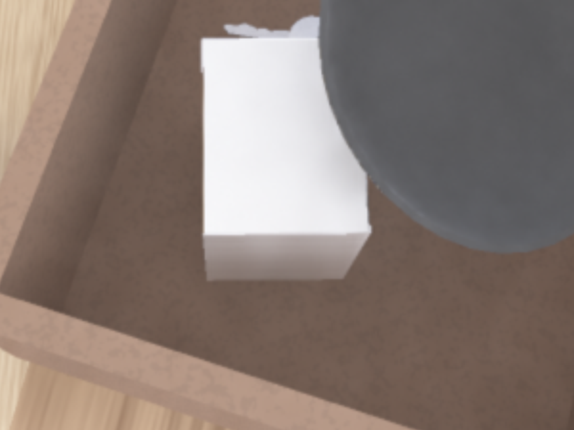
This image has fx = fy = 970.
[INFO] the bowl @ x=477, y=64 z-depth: 416 millimetres
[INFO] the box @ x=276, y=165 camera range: 378 millimetres
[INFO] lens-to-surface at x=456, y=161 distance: 405 millimetres
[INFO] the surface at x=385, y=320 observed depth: 459 millimetres
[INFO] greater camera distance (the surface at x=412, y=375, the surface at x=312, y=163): the surface at x=412, y=375
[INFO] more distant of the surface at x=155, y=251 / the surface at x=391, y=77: the surface at x=155, y=251
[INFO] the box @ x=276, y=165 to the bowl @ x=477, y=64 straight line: 103 millimetres
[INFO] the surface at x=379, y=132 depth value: 389 millimetres
